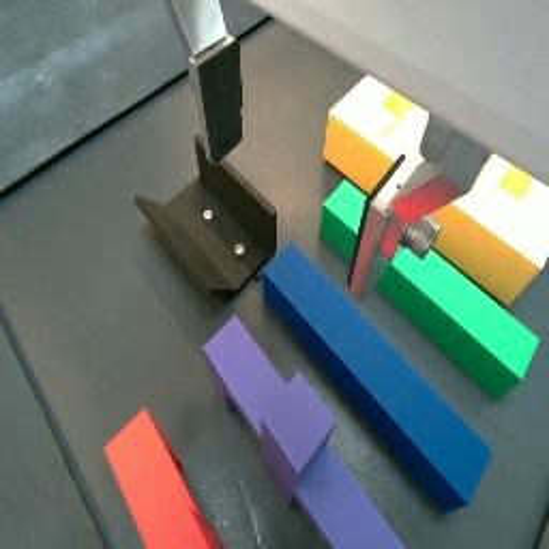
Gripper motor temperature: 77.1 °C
Question: Tell me how far into the scene the green bar at (429, 290) sits, measured from the camera.
Answer: 29.1 cm.

Question: distance camera the spot at (369, 129)
Answer: 35.6 cm.

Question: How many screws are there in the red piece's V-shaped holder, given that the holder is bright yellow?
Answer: The holder is black, not yellow, and has two screws.

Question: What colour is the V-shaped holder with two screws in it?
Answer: The V-shaped holder is black.

Question: Estimate the camera's range to the spot at (58, 528).
Answer: 23.0 cm.

Question: How far off is the spot at (219, 475) from the green bar at (429, 290)?
Answer: 21.1 cm.

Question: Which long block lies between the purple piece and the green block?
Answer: The blue block

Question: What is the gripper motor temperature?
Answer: 77.1 °C

